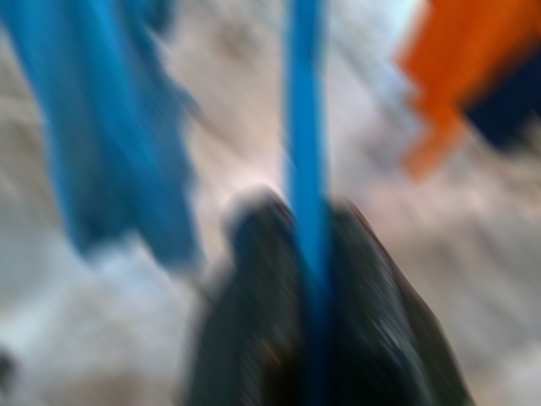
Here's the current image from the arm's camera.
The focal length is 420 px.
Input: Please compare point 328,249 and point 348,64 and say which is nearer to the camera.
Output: point 328,249
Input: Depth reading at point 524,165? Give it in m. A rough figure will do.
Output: 1.05 metres
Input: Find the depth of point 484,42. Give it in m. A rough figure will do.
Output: 0.55 metres
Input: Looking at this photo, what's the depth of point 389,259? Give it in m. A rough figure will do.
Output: 0.07 metres
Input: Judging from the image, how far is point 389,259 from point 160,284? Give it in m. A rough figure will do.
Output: 0.71 metres
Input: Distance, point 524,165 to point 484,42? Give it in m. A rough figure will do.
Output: 0.62 metres
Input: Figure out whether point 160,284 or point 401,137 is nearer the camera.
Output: point 160,284
